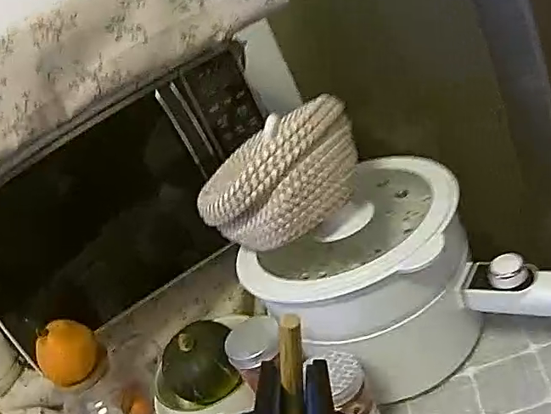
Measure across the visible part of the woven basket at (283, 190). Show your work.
True size: about 16.7 cm
Opposite edges: (228, 239), (348, 119)
Size in pixels = sqrt((348 - 228)^2 + (239 - 119)^2) = 170 px
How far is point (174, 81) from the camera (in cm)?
61.6
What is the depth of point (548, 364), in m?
0.48
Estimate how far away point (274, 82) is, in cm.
99.6
